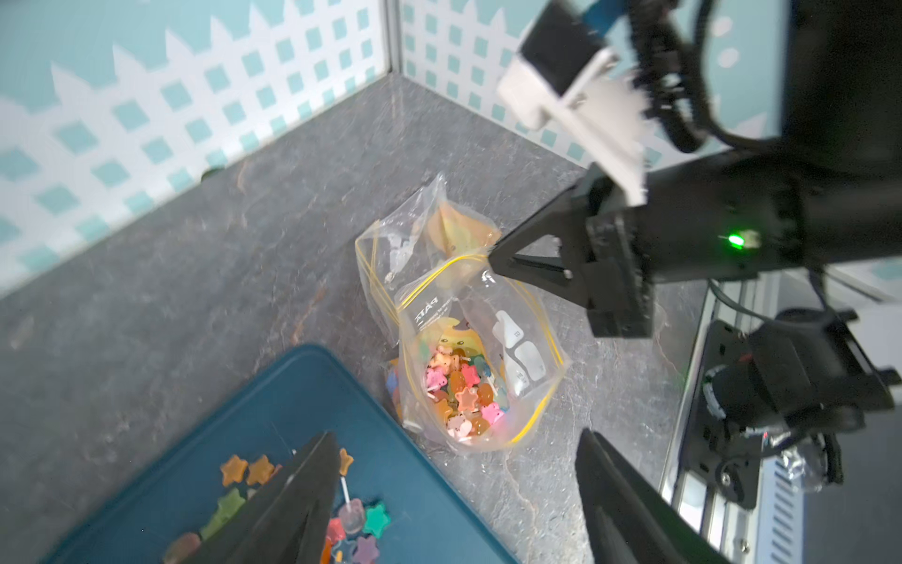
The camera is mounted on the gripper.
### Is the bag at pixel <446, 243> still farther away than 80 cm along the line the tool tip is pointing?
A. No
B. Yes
A

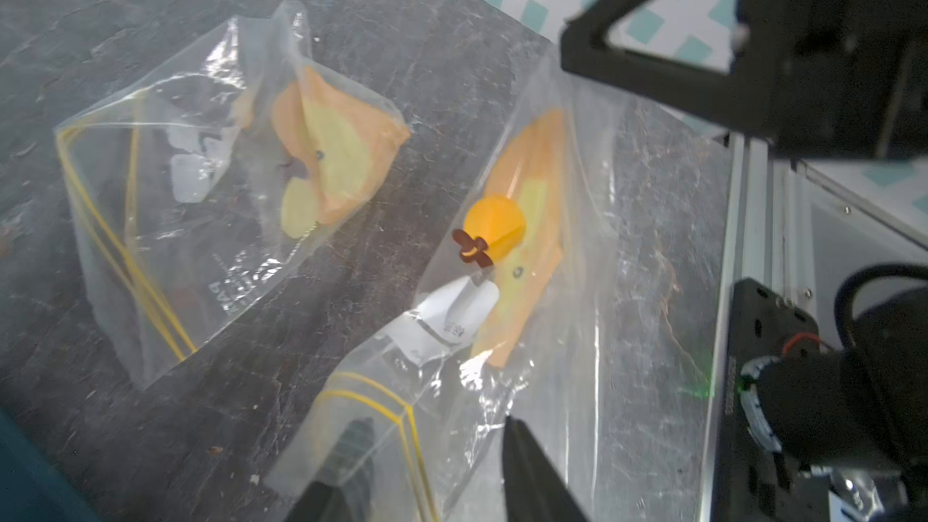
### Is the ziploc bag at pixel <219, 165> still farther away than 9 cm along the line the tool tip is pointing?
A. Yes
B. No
A

